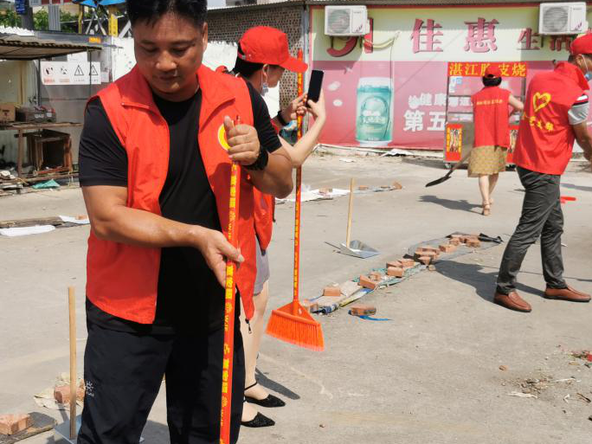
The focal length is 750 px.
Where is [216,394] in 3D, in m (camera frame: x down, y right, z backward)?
(0.61, -0.28, -2.67)

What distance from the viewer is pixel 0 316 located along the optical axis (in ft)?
19.1

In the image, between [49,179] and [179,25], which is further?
[49,179]

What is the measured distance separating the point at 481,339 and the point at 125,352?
359cm

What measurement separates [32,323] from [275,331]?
2.16 m

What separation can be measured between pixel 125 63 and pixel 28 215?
7184 millimetres

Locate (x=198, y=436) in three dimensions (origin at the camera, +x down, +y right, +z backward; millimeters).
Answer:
(774, -352, -2705)

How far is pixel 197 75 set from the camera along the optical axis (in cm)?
252

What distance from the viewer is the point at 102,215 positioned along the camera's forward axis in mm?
2319

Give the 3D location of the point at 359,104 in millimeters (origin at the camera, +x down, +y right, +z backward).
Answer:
(-3127, 1681, -20069)

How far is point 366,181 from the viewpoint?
14715 mm

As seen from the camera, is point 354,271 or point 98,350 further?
point 354,271

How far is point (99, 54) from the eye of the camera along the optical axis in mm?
15778

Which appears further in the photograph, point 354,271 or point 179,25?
point 354,271

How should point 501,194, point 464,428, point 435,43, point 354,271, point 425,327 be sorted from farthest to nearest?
point 435,43 → point 501,194 → point 354,271 → point 425,327 → point 464,428

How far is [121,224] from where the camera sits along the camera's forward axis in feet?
7.48

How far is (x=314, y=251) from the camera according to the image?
8225mm

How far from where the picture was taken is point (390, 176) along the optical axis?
51.1 feet

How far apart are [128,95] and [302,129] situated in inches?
91.8

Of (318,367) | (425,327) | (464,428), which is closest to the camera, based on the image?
(464,428)

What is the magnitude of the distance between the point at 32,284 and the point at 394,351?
351cm

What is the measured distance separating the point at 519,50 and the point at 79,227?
14.1 meters

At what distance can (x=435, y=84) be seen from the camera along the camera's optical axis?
64.7ft
